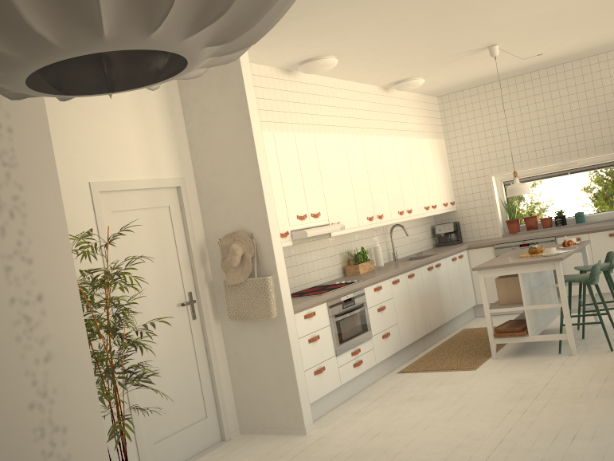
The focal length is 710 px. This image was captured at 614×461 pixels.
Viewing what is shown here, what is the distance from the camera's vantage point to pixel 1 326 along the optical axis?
6.20 ft

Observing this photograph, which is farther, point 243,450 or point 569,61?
point 569,61

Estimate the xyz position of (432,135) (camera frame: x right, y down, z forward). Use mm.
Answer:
(1598, -1208, 9182)

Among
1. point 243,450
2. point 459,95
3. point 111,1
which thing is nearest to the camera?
point 111,1

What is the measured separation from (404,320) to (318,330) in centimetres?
169

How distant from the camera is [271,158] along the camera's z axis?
5.82 meters

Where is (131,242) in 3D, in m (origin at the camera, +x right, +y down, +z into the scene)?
(-1.21, 0.08, 4.83)

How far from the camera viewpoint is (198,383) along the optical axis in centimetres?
520

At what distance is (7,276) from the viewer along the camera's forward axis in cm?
193

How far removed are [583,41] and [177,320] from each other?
17.2ft

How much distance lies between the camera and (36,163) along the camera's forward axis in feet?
6.80

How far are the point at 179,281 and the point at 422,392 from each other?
2.20 m

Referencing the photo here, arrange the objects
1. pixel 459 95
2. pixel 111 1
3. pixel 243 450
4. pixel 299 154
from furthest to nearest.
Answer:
pixel 459 95, pixel 299 154, pixel 243 450, pixel 111 1

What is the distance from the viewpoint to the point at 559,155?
8870 millimetres

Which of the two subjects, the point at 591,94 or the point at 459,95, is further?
the point at 459,95

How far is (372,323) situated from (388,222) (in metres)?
1.53

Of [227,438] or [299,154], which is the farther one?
[299,154]

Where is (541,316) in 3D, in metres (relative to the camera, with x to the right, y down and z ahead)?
(2.22, 0.82, 6.82)

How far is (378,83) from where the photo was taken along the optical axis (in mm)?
7765

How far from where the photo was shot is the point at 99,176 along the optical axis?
462 centimetres

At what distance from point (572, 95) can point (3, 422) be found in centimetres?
825

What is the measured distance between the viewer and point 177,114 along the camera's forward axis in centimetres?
540

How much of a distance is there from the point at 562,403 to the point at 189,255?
2.85m
